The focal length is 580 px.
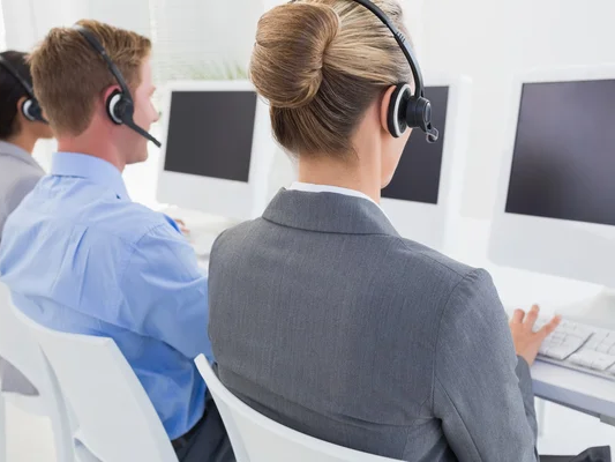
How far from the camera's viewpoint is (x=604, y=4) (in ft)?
6.81

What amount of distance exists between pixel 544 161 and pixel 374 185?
65 cm

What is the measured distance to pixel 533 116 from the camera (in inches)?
50.1

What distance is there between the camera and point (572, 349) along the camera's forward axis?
3.28 ft

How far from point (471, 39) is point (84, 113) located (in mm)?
1775

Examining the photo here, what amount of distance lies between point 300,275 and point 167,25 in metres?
2.55

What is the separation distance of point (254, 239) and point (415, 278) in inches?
8.9

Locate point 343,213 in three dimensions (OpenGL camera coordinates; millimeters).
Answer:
(41, 21, -672)

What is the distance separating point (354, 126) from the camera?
0.73 m

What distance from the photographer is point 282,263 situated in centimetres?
68

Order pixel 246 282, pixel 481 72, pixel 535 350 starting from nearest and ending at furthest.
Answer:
pixel 246 282 < pixel 535 350 < pixel 481 72

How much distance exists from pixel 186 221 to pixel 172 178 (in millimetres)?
259

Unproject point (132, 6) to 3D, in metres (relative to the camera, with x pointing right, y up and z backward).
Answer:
(-0.85, 1.09, -2.79)

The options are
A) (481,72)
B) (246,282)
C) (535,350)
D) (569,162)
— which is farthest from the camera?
(481,72)

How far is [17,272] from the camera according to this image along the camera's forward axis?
1084 mm

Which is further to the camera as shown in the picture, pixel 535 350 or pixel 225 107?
pixel 225 107

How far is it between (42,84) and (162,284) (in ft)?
1.76

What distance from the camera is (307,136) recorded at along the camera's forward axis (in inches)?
28.8

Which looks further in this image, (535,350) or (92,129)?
(92,129)

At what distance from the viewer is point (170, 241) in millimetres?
1037

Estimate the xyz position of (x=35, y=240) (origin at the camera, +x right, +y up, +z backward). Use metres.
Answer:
(-0.52, -0.02, -1.09)

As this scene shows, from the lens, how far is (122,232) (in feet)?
3.28

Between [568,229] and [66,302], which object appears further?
[568,229]
